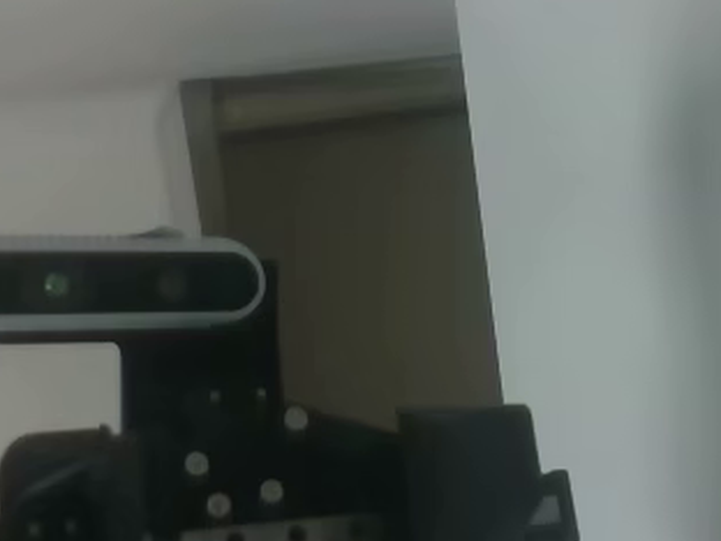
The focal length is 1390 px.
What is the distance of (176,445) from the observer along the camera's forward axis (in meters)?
0.27

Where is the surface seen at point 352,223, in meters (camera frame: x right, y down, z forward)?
(-0.006, -0.034, 1.014)

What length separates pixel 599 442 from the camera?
675 millimetres

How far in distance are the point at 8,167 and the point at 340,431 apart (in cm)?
74.6

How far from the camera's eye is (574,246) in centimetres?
68.3

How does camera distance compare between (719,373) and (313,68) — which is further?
(313,68)

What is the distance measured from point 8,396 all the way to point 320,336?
21.8 centimetres

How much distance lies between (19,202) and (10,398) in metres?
0.14

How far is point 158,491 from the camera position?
0.27 meters

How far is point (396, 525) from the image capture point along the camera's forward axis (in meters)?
0.28

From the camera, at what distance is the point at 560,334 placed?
71.4 centimetres

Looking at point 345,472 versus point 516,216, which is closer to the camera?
point 345,472

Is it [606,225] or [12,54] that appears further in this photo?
[12,54]

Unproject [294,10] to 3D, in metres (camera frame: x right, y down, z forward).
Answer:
(-0.038, -0.150, 0.818)

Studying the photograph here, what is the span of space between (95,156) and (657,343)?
51.7cm

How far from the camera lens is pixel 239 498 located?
274mm

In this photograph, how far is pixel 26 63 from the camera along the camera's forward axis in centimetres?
85.2

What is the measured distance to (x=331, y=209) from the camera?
1011mm

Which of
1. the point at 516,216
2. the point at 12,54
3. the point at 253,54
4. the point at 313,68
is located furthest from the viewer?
the point at 313,68

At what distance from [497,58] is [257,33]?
6.44 inches

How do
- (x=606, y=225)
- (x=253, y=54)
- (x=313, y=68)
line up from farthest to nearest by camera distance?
(x=313, y=68) → (x=253, y=54) → (x=606, y=225)

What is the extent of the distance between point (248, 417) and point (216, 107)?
0.73 meters

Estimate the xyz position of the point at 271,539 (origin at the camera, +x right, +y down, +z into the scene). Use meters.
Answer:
(-0.017, 0.052, 0.271)
